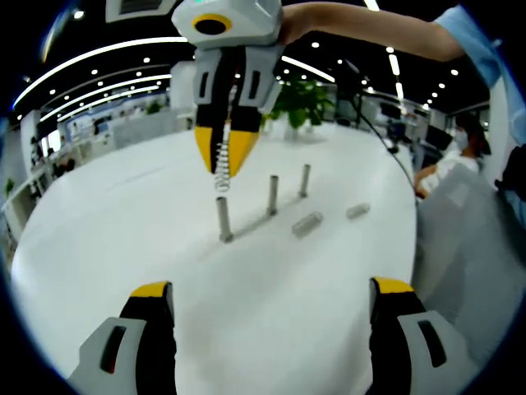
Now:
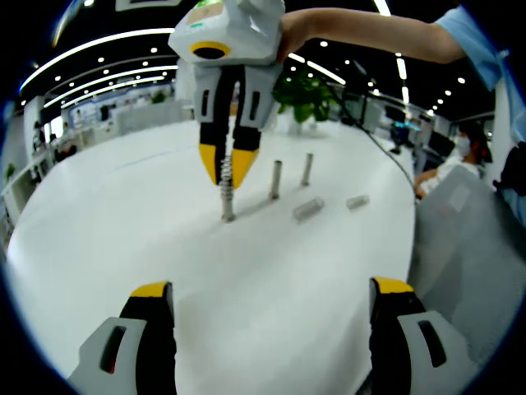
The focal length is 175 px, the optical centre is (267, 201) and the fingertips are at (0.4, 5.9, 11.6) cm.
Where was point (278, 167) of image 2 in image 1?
[274, 182]
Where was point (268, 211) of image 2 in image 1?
[266, 228]
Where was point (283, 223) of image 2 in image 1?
[282, 239]
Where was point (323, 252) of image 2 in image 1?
[323, 268]
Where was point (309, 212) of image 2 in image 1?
[308, 226]
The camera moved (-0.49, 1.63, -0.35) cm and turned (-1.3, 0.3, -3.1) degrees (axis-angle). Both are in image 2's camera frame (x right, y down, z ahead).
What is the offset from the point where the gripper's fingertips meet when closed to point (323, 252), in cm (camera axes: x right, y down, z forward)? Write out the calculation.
In image 1: (323, 268)
Lens distortion: too large to triangulate
Estimated depth ≈ 18.1 cm
Right of the camera ≈ 6.1 cm
Down from the camera ≈ 5.6 cm
From the fingertips = (right, down, depth) - fingertips = (6.1, 5.6, 18.1) - (0.4, 5.9, 11.6) = (5.7, -0.3, 6.5) cm
Between the fingers? no
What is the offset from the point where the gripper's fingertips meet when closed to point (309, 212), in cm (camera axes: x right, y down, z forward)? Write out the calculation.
In image 1: (308, 226)
Lens distortion: too large to triangulate
Estimated depth ≈ 23.7 cm
Right of the camera = (x - centre x) × depth / focal length = (309 - 267) × 23.7 / 175 = 5.7 cm
Down from the camera = (y - centre y) × depth / focal length = (212 - 201) × 23.7 / 175 = 1.5 cm
From the fingertips = (right, down, depth) - fingertips = (5.7, 1.5, 23.7) - (0.4, 5.9, 11.6) = (5.3, -4.4, 12.1) cm
Between the fingers? no
